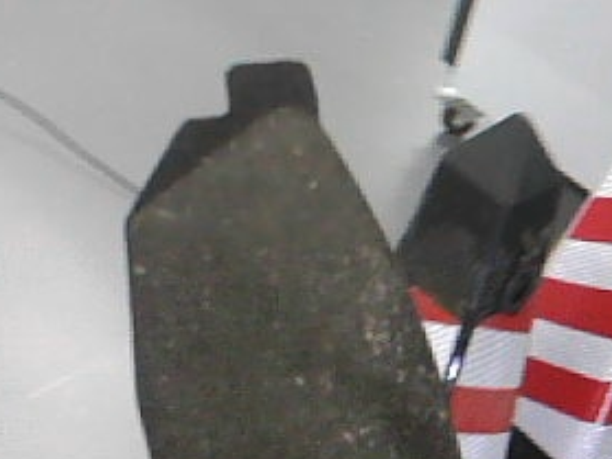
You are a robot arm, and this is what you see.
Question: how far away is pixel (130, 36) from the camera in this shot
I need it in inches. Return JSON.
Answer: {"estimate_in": 90.1}

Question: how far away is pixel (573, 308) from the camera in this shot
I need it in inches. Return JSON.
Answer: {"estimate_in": 52.9}

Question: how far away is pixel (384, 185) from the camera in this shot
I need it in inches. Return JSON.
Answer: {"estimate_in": 79.2}

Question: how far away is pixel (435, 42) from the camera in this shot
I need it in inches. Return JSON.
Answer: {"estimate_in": 97.1}

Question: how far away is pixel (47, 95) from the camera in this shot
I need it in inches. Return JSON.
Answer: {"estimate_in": 81.4}

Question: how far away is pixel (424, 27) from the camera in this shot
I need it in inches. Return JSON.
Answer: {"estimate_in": 99.3}

